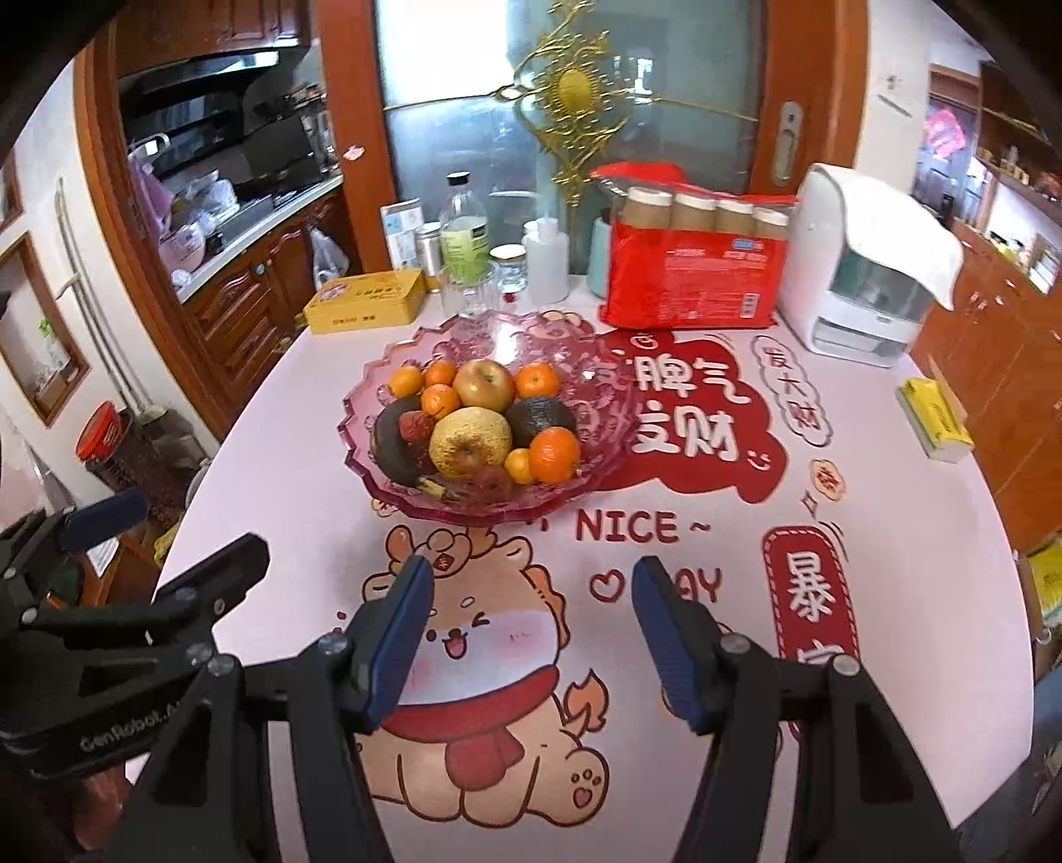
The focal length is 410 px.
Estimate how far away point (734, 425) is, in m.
0.425
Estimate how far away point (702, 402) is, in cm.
44.7
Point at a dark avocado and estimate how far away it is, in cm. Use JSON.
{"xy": [536, 415], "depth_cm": 35.7}
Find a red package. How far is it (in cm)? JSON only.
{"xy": [669, 280], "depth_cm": 47.3}
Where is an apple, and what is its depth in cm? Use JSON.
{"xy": [484, 382], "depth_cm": 39.0}
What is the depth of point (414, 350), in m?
0.427
